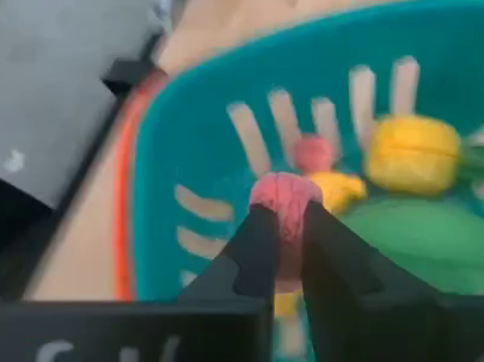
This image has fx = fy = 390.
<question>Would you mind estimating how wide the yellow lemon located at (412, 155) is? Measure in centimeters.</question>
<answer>5.1 cm.</answer>
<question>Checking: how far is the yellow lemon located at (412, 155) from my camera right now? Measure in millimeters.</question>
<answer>224 mm.</answer>
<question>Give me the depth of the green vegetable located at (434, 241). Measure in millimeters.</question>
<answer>198 mm.</answer>
